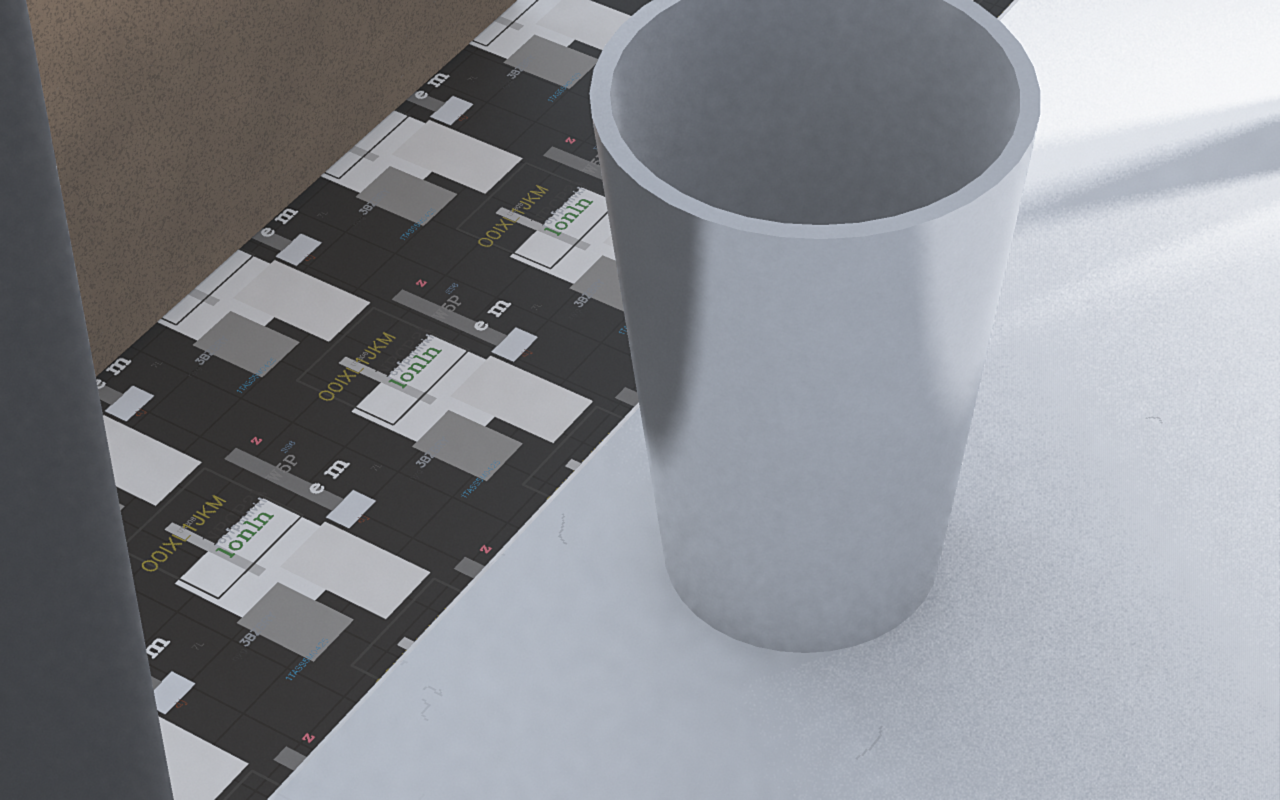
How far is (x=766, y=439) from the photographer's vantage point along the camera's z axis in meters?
0.477

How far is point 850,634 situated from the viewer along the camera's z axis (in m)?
0.515

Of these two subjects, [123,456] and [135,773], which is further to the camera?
[123,456]

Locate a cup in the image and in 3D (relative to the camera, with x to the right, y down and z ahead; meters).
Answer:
(805, 326), at (0.024, -0.011, 0.456)

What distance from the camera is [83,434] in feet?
0.901

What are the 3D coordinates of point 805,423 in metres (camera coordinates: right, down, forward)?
(0.025, 0.004, 0.472)

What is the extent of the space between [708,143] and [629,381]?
1.427 meters

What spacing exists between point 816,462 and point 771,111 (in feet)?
0.199

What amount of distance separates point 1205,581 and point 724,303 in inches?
4.60

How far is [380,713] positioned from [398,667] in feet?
0.033

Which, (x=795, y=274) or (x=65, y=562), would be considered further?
(x=795, y=274)

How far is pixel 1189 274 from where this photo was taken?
0.583 metres

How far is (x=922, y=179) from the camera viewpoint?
1.647ft

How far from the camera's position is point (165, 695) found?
1.750 metres

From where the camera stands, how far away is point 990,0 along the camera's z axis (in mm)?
2203

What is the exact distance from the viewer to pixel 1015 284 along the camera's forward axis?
0.582 m

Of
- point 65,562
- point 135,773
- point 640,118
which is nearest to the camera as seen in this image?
point 65,562

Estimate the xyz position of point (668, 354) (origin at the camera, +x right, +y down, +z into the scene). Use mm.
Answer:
(4, -7, 475)
